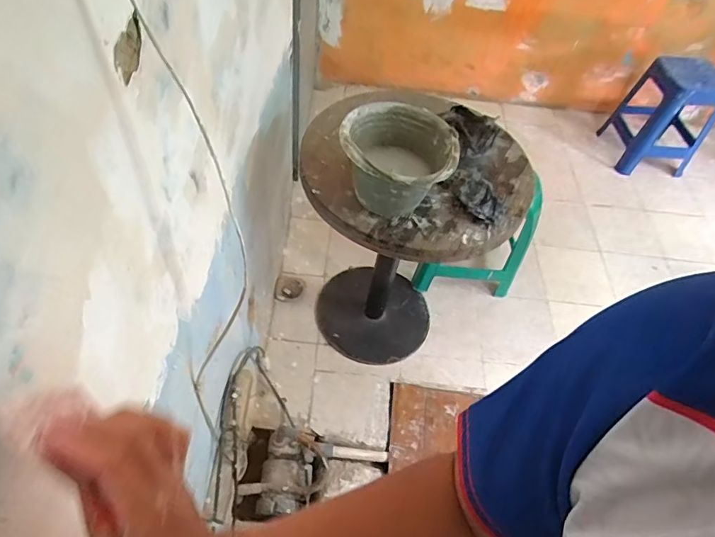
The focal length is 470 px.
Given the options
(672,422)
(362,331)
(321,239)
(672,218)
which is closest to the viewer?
(672,422)

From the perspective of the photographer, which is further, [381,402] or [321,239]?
[321,239]

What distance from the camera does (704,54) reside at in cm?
225.0

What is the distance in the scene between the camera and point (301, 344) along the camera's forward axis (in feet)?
5.504

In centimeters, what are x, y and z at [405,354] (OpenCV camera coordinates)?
(17.3, 31.5, 171.8)

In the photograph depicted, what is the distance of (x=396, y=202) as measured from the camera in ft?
3.313

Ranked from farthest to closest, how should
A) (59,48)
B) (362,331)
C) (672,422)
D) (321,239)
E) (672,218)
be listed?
(672,218)
(321,239)
(362,331)
(59,48)
(672,422)

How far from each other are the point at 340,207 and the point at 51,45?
2.501 ft

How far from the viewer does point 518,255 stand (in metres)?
1.824

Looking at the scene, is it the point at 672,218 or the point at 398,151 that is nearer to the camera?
the point at 398,151

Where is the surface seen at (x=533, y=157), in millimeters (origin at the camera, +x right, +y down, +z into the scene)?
(901, -567, 2451)

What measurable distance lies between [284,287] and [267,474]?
691 millimetres

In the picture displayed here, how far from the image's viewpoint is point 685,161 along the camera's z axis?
243.5cm

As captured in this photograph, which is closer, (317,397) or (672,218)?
(317,397)

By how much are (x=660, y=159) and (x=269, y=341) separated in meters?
2.190

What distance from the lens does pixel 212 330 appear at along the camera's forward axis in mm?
921

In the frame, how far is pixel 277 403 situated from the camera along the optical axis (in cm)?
152.9

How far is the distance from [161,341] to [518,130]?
242.1cm

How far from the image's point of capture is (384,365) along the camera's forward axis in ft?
5.505

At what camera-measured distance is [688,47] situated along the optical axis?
7.481 feet

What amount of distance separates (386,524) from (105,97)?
442 millimetres

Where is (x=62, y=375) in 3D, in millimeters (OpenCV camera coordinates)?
(-253, 92, 397)

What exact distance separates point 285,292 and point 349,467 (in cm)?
69.4
